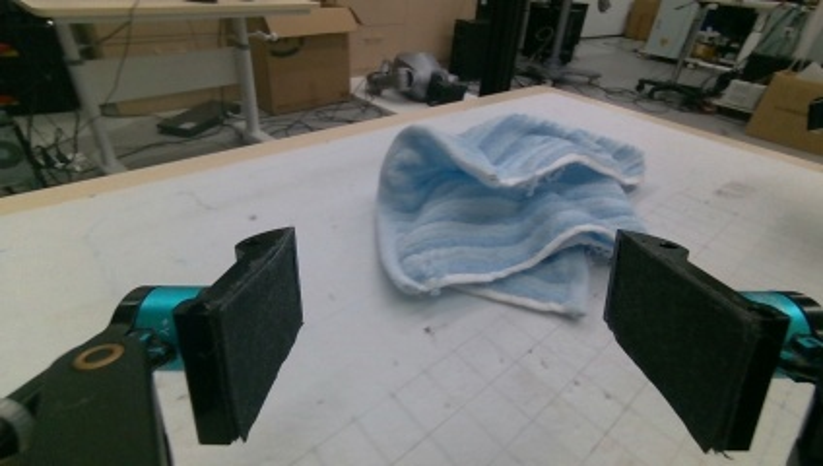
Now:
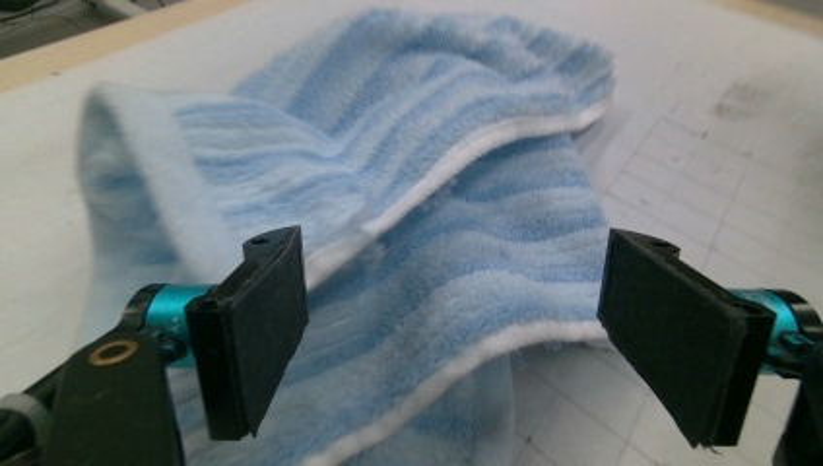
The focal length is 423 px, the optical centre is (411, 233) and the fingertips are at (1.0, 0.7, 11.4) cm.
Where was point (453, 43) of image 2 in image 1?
[554, 132]
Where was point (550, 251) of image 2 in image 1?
[605, 227]
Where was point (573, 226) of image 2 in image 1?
[618, 214]
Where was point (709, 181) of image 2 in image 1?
[708, 221]
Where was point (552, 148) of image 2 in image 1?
[607, 183]
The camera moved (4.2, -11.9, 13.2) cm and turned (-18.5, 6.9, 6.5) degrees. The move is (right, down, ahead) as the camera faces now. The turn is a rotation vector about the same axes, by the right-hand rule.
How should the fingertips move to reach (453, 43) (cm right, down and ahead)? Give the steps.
In image 1: (554, 132)
Lens distortion: small
Corrected for the turn = (554, 132) rotated by (18.5, -6.9, -6.5) degrees = (494, -39)
Parallax in y = -39 − 43 = -82 px
Pixels from centre = -39 − 233 = -272 px
Depth = (focal length × move down − pixels from centre × move ahead) / parallax = (423 × (-11.9) − (-272) × 13.2) / (-82) = (-5033.7 − (-3590.4)) / (-82) = -1443.3 / (-82) = 17.6 cm
Right of the camera = (x − centre x) × depth / focal length = (453 − 411) × 17.6 / 423 = 1.7 cm
Down from the camera = (y − centre y) × depth / focal length = (43 − 233) × 17.6 / 423 = -7.9 cm
From the fingertips = (right, down, depth) − fingertips = (1.7, -7.9, 17.6) − (1.0, 0.7, 11.4) = (0.7, -8.6, 6.2) cm
Would closing now pinch that exact spot? no
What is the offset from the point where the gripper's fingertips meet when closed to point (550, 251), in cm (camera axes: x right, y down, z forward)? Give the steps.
In image 1: (605, 227)
Lens distortion: small
Corrected for the turn = (605, 227) rotated by (18.5, -6.9, -6.5) degrees = (547, 68)
Parallax in y = 68 − 251 = -183 px
Pixels from centre = 68 − 233 = -165 px
Depth = (focal length × move down − pixels from centre × move ahead) / parallax = (423 × (-11.9) − (-165) × 13.2) / (-183) = (-5033.7 − (-2178)) / (-183) = -2855.7 / (-183) = 15.6 cm
Right of the camera = (x − centre x) × depth / focal length = (550 − 411) × 15.6 / 423 = 5.1 cm
Down from the camera = (y − centre y) × depth / focal length = (251 − 233) × 15.6 / 423 = 0.7 cm
From the fingertips = (right, down, depth) − fingertips = (5.1, 0.7, 15.6) − (1.0, 0.7, 11.4) = (4.1, 0.0, 4.2) cm
Would closing now pinch that exact spot? no
